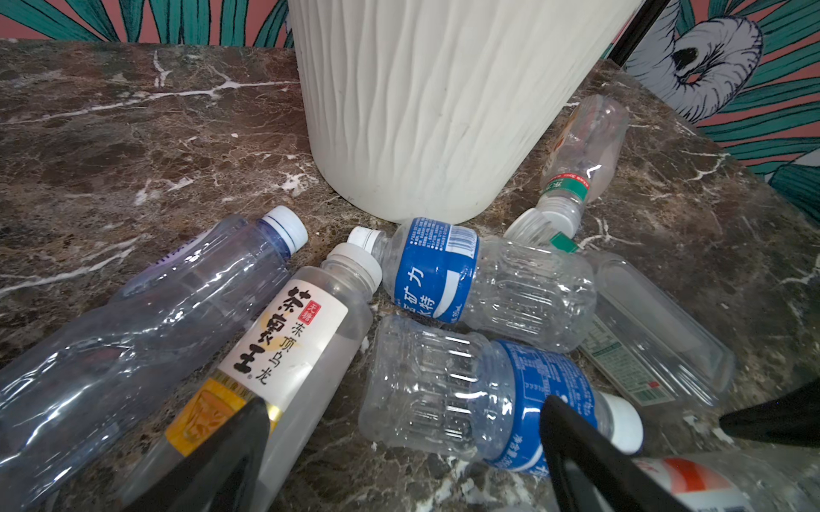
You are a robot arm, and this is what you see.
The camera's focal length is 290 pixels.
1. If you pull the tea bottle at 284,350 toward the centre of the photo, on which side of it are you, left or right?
Right
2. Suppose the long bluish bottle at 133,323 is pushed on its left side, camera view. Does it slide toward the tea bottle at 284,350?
Yes
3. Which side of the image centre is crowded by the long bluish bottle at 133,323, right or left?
Left
